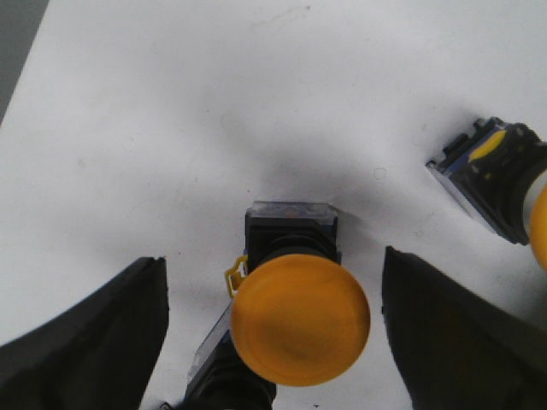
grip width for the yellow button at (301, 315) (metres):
0.038
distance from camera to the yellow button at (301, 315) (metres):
0.112
